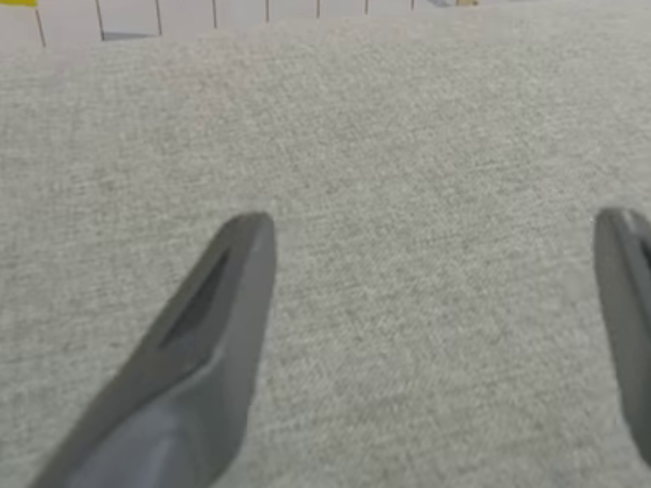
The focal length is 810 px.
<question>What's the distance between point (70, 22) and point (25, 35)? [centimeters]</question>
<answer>Straight line: 3.9 cm.</answer>
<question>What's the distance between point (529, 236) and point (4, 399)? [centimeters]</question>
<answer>Straight line: 9.4 cm.</answer>
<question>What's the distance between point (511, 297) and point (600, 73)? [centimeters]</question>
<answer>Straight line: 10.1 cm.</answer>
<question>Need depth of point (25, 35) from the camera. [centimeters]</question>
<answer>It's 70.0 cm away.</answer>
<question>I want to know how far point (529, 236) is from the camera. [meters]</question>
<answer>0.153 m.</answer>
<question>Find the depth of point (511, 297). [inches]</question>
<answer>Roughly 5.5 in from the viewpoint.</answer>
